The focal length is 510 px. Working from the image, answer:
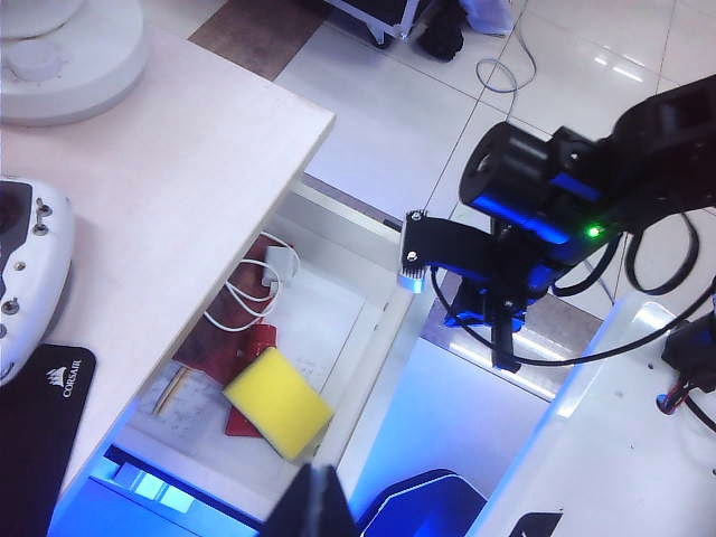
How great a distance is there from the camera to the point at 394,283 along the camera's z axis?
0.686m

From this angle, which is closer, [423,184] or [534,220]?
[534,220]

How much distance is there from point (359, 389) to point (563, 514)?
0.226 meters

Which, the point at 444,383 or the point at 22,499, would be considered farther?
the point at 444,383

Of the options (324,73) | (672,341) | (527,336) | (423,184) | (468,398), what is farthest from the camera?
(324,73)

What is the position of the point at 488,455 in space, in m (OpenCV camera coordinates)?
(0.282, 0.435, 1.191)

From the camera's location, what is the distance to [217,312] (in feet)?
1.924

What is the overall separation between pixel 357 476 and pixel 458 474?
2.370 feet

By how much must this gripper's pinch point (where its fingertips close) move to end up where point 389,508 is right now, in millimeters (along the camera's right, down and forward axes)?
(53, 437, 920)

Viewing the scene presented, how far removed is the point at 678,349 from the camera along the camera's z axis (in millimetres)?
488

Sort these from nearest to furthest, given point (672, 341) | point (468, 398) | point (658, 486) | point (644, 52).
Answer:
1. point (658, 486)
2. point (672, 341)
3. point (468, 398)
4. point (644, 52)

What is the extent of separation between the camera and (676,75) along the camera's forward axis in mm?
2100

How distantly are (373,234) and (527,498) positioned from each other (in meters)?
0.349

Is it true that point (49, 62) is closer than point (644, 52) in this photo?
Yes

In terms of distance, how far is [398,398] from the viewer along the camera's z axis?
121.5 cm

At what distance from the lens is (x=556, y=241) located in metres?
0.355

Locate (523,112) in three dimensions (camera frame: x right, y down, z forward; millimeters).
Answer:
(552, -561, 1813)

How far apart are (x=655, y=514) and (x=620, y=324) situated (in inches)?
6.79

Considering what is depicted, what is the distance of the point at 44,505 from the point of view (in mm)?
355

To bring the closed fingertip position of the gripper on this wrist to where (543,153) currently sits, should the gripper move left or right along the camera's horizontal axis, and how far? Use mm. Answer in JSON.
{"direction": "right", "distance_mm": 120}

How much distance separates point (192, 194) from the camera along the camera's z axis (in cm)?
49.6

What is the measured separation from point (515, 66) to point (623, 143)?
5.949 ft

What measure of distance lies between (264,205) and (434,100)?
1.397 meters

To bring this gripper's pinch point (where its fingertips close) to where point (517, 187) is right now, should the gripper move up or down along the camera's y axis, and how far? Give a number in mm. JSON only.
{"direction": "up", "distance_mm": 90}

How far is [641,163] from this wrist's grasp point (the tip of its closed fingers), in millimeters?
271

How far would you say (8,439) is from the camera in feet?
1.207

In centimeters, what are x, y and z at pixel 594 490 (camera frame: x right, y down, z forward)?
(19.4, 18.9, 43.7)
